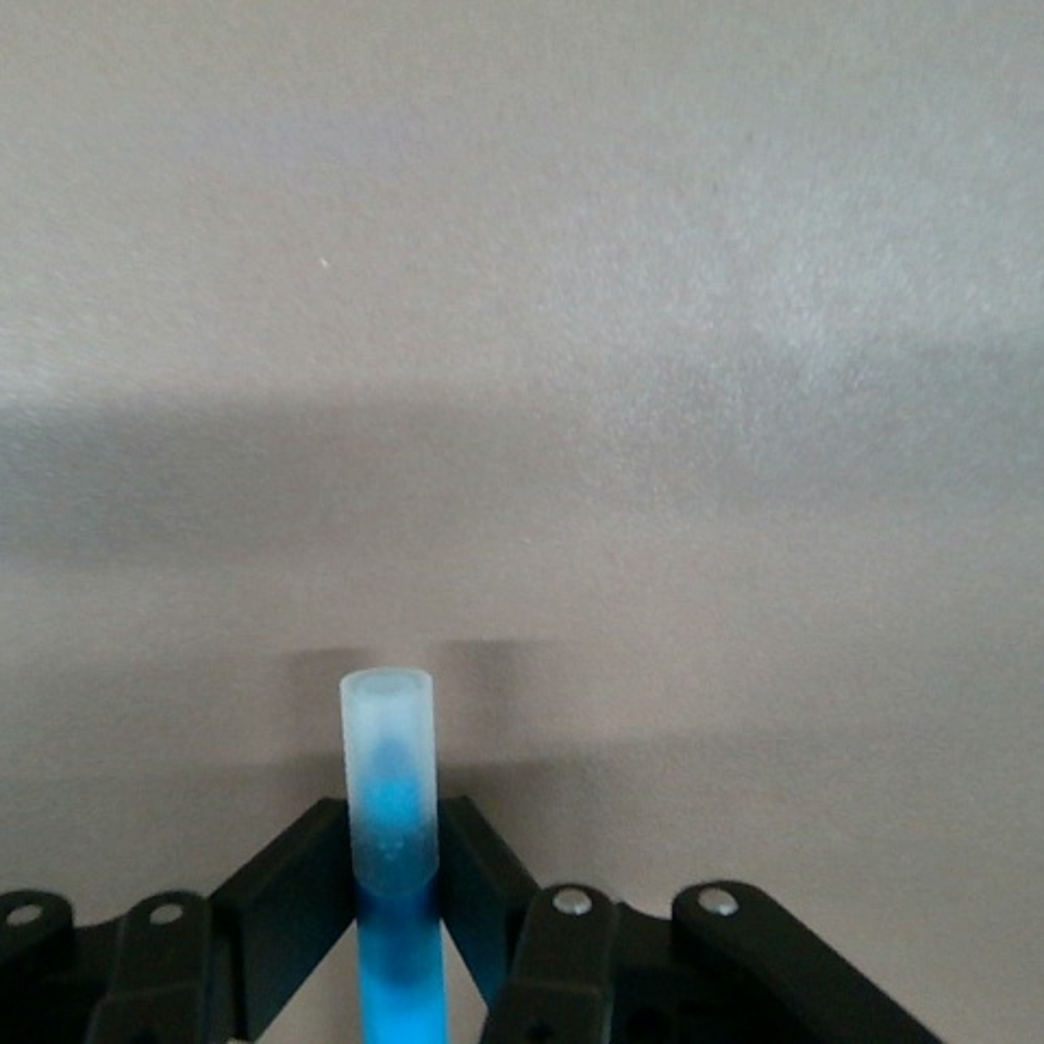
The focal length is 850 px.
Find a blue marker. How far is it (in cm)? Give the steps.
Position in the image: (390, 914)
Edge pixels: (354, 858), (439, 854)
Apparent span = √((439 - 354)² + (858 - 854)²) = 85 px
True span ≈ 1.4 cm
Distance = focal length · true span / apparent span = 850 · 1.4 / 85 = 14.0 cm
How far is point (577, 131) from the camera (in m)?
0.150
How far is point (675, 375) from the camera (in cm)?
15.7
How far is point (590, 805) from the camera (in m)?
0.170
